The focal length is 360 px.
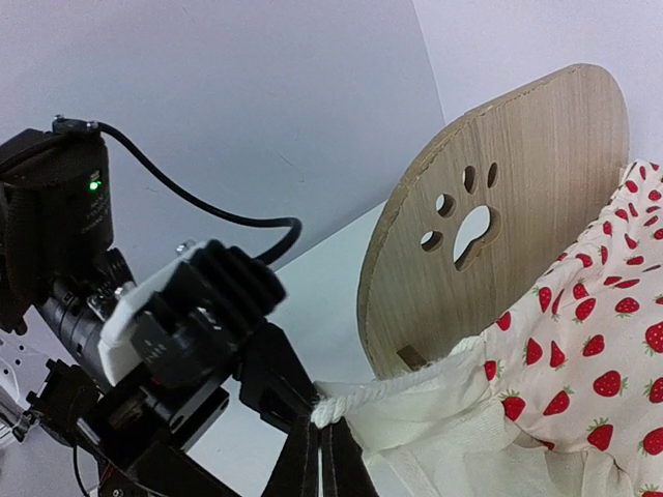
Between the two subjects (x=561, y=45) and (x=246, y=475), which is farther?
(x=561, y=45)

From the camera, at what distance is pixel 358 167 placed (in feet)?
2.131

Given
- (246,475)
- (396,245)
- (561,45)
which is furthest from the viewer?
(561,45)

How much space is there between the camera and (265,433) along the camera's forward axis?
362mm

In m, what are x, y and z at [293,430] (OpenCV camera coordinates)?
(-0.008, 0.046, 0.082)

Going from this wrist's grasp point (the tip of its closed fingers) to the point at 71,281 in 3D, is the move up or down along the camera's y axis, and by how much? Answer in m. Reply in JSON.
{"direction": "up", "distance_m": 0.037}

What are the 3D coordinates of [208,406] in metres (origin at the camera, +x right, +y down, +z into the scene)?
(-0.061, 0.083, 0.170)

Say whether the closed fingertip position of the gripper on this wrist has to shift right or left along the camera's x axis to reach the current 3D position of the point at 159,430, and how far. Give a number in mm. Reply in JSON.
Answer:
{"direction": "left", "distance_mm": 68}

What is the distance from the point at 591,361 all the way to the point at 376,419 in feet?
0.415

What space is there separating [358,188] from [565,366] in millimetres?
539

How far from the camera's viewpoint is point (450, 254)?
0.230m

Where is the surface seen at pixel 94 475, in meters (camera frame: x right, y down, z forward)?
(-0.316, 0.312, 0.350)

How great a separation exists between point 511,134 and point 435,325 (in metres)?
0.150

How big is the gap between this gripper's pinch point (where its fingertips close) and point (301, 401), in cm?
6.2

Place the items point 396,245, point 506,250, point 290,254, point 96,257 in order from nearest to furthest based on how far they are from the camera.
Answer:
point 96,257 → point 396,245 → point 506,250 → point 290,254

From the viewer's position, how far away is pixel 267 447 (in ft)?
1.135

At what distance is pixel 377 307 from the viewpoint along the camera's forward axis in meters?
0.222

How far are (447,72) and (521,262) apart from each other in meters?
0.505

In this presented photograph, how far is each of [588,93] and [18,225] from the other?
40.5cm

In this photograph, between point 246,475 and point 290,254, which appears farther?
point 290,254

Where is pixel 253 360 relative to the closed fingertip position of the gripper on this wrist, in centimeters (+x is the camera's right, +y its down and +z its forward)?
(-3.3, 0.0, 6.6)

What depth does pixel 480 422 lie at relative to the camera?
15.5 centimetres

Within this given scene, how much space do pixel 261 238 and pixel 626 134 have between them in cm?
56.4

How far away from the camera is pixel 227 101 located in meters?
0.489

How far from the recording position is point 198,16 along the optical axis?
0.414 m

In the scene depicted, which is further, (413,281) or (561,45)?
(561,45)

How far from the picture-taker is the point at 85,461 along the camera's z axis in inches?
14.72
